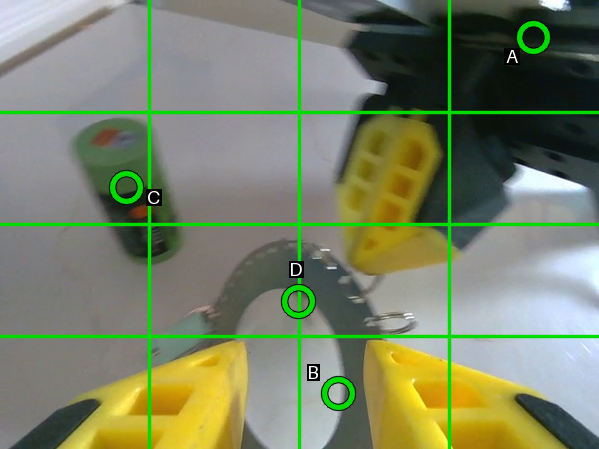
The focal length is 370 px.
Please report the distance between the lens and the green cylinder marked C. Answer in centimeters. About 23.4 centimeters from the camera.
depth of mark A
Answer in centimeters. I'd say 11.0 centimeters.
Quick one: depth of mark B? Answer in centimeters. It's about 24.6 centimeters away.
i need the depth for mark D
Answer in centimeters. Looks like 28.9 centimeters.
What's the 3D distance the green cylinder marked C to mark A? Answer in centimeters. I'd say 22.2 centimeters.
